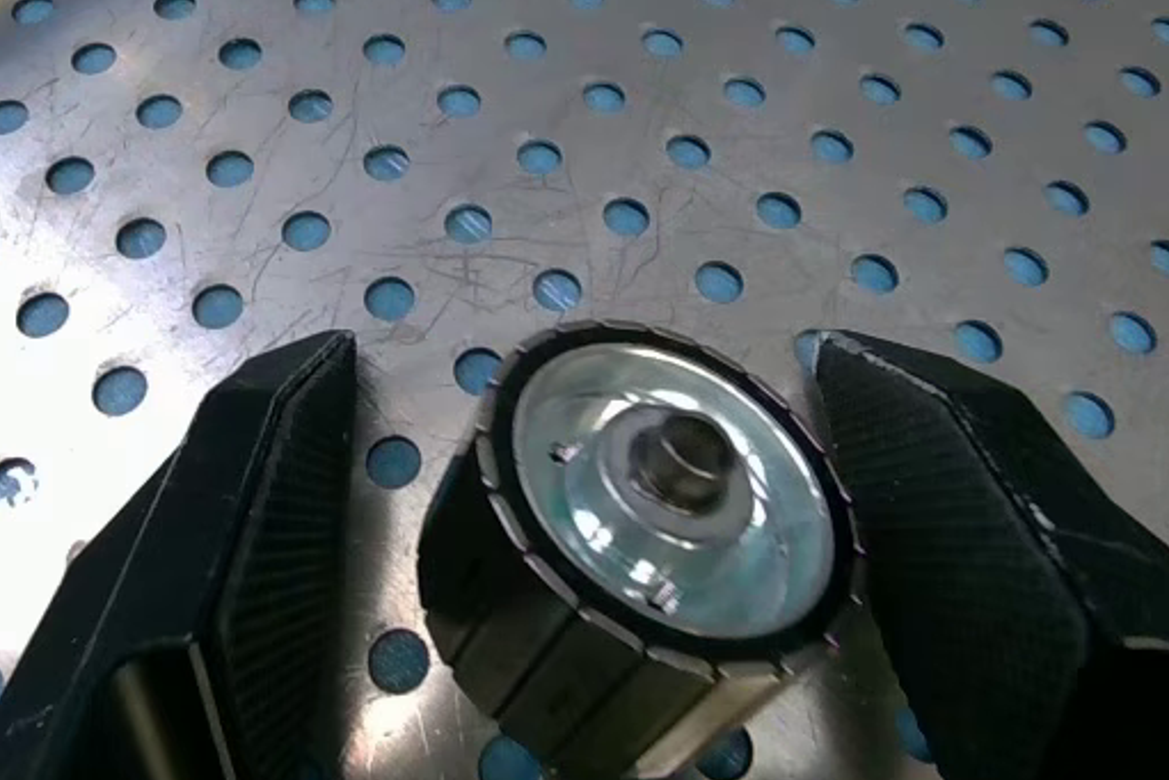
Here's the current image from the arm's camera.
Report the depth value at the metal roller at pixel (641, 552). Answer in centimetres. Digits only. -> 7.5
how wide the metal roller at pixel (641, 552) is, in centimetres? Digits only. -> 4.2
